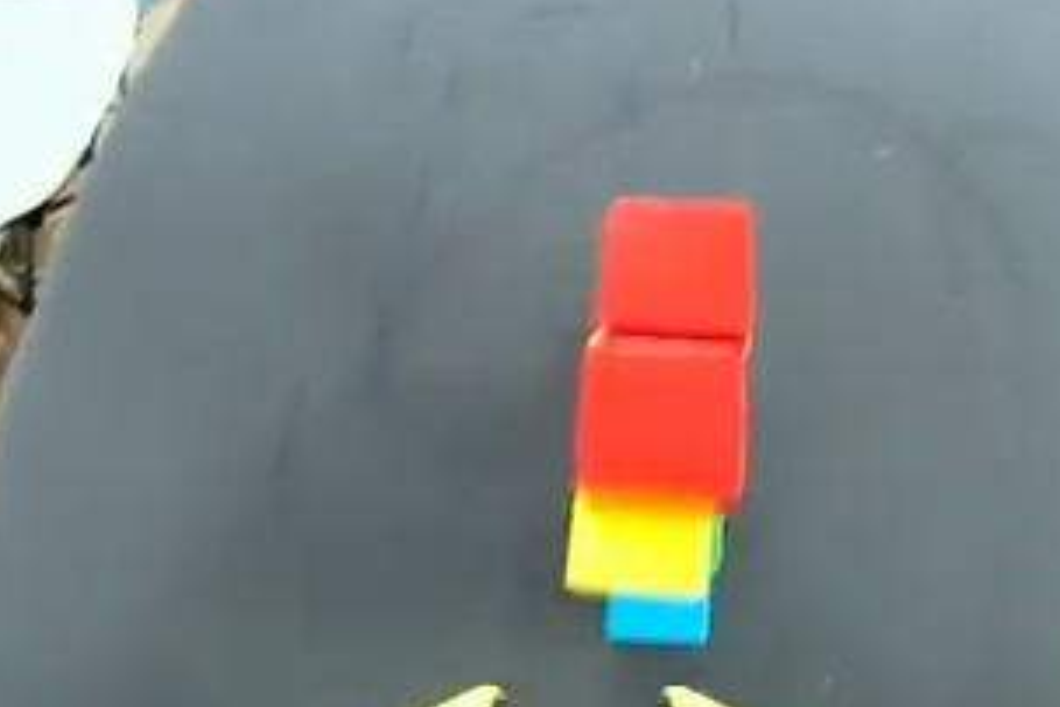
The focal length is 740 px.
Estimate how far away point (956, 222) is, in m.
0.27
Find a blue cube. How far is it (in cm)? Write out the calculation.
Location: (641, 621)
Edges: (606, 621), (708, 621)
Apparent size = 708 − 606 = 102 px
True size ≈ 3.0 cm
Distance from the camera = focal length × true size / apparent size = 740 × 3.0 / 102 = 21.8 cm
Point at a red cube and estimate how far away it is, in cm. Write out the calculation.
Location: (673, 253)
Edges: (604, 265), (754, 272)
Apparent size = √((754 − 604)² + (272 − 265)²) = 150 px
True size ≈ 3.1 cm
Distance from the camera = focal length × true size / apparent size = 740 × 3.1 / 150 = 15.3 cm
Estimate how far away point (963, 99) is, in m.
0.29
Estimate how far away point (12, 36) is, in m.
0.87
